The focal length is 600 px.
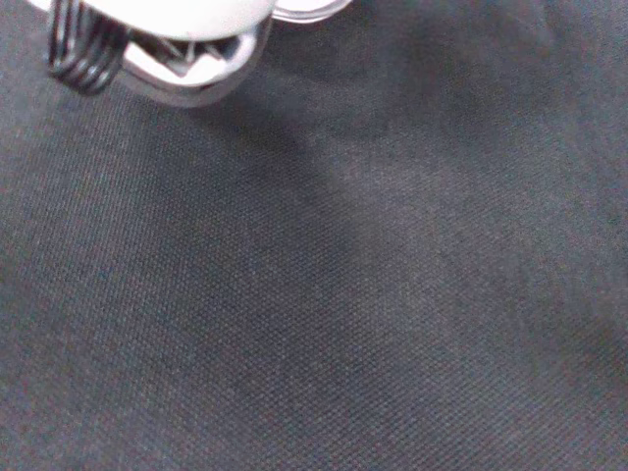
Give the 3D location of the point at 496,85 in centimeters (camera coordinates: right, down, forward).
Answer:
(4.1, -3.5, 13.9)

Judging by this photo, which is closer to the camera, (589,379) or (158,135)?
(589,379)

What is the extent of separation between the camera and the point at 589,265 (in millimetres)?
114

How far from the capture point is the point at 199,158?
0.12 metres

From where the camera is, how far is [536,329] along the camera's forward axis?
0.11m

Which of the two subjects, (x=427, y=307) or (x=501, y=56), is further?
(x=501, y=56)

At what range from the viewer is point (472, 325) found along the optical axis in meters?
0.10

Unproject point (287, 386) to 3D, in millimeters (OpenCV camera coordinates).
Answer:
(-5, 24, 96)

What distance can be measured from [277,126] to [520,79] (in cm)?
5.9

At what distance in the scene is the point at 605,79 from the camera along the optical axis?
0.14 meters

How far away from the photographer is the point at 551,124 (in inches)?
5.26

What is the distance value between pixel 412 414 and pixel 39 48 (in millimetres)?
110

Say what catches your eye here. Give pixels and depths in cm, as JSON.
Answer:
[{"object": "cloth", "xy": [392, 295], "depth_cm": 10.7}]

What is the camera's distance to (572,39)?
15.0 centimetres

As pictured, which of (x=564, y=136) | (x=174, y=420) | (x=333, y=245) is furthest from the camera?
(x=564, y=136)

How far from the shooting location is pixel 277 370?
98mm

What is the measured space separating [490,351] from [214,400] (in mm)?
47
